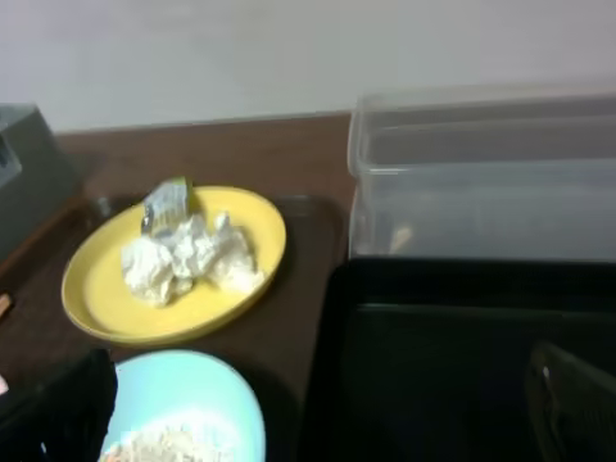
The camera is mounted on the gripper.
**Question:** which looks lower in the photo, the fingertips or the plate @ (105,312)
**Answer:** The fingertips.

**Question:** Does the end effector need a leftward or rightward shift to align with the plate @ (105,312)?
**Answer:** Left.

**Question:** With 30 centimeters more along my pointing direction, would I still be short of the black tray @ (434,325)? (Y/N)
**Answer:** N.

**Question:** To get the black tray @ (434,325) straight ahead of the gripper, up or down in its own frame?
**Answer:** Down.

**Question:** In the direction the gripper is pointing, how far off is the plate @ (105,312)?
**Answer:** 196 millimeters.

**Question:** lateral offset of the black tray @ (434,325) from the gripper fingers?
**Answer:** Right: 83 millimeters.

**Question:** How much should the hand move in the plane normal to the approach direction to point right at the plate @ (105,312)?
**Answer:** Left: 163 millimeters, down: 123 millimeters.

